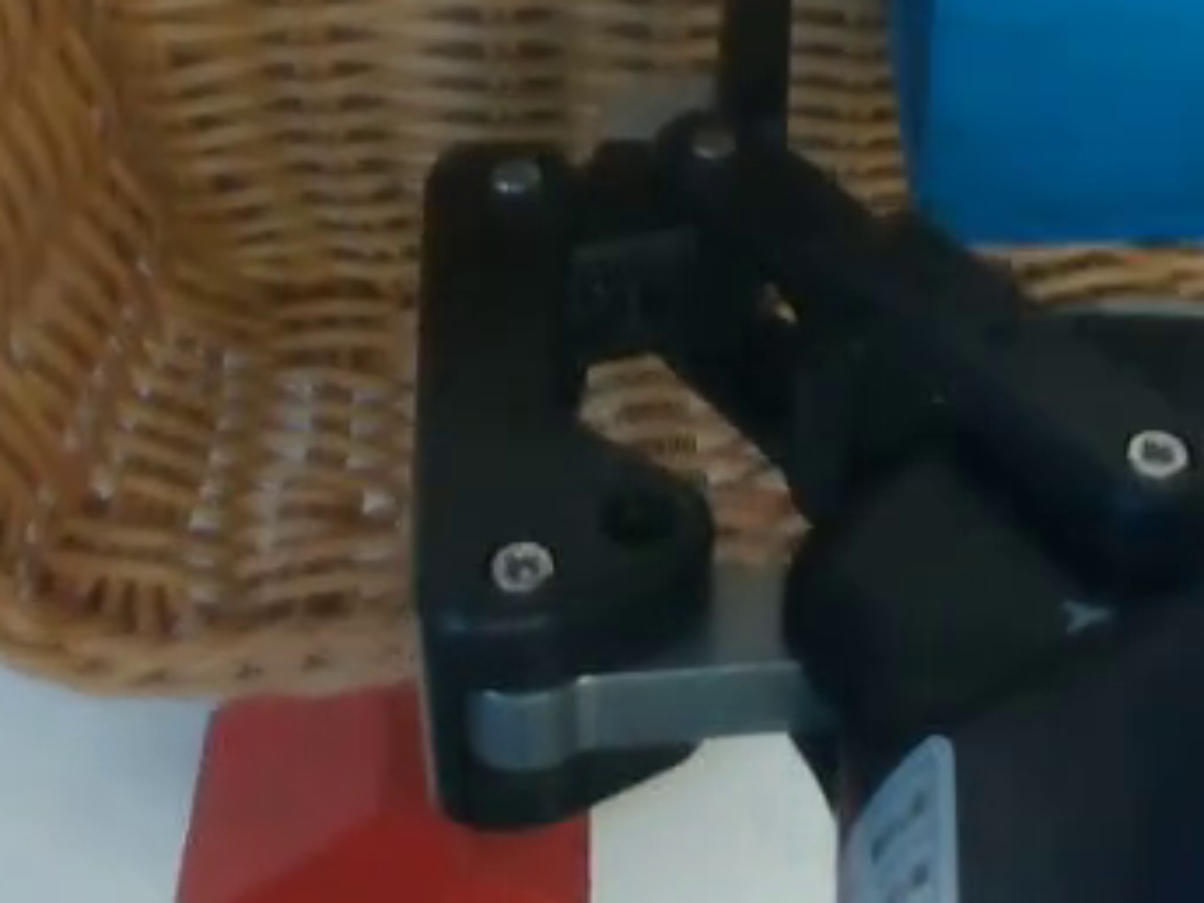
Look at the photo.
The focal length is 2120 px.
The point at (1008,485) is 162 mm above the table.
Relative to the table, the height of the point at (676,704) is 170 mm.
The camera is 266 mm above the table.
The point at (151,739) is 0 mm above the table.
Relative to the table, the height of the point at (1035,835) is 197 mm.
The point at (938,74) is 60 mm above the table.
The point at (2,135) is 33 mm above the table.
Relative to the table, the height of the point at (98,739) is 0 mm.
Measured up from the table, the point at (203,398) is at 29 mm.
